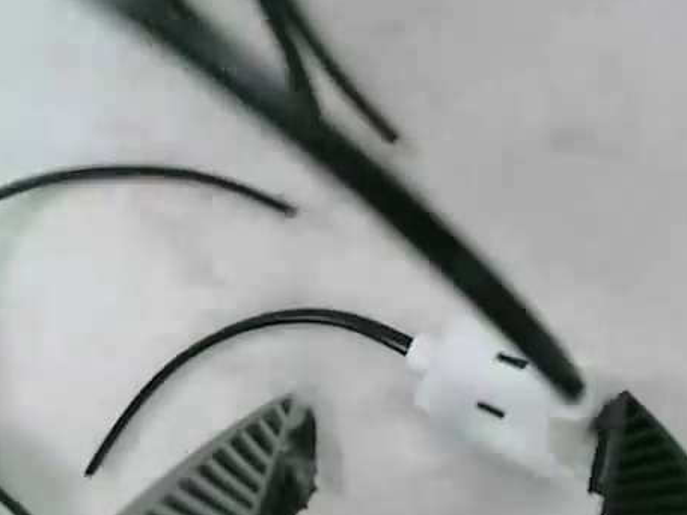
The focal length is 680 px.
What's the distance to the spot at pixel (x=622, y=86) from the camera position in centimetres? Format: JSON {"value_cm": 14.4}
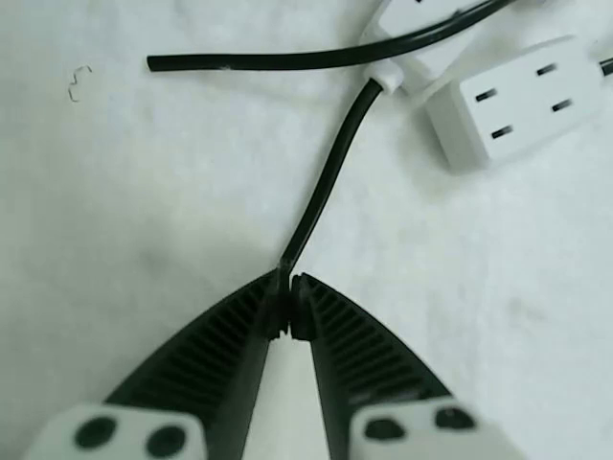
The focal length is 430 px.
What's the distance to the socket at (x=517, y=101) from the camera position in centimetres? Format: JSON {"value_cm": 12.9}
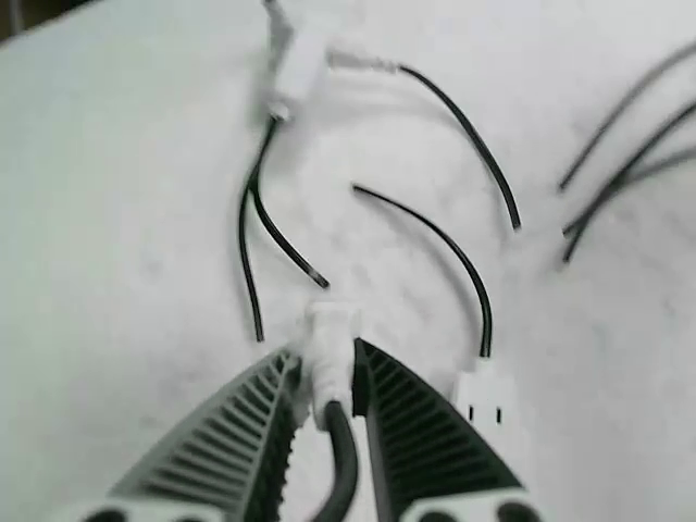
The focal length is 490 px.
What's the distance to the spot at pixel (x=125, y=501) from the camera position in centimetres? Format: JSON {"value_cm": 7.5}
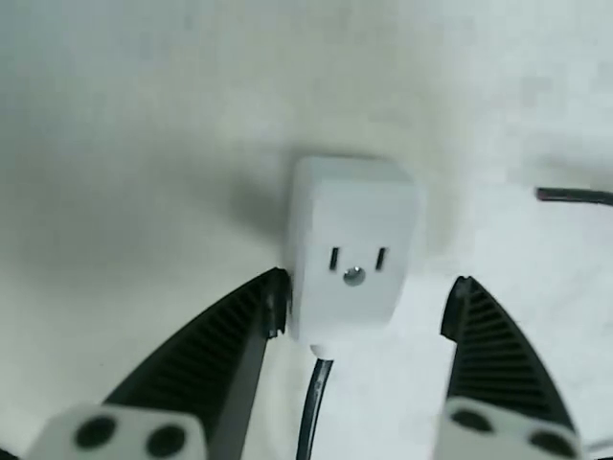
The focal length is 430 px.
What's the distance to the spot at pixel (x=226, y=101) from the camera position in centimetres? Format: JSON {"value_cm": 11.6}
